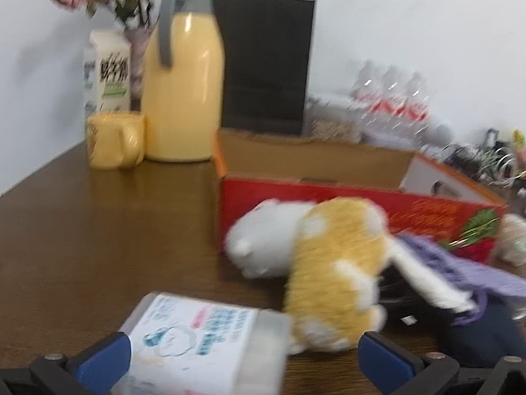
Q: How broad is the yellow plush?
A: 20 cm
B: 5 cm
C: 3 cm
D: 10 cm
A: B
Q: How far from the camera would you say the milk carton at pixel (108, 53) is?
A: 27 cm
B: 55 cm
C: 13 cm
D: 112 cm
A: B
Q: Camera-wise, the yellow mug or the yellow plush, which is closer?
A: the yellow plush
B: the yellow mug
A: A
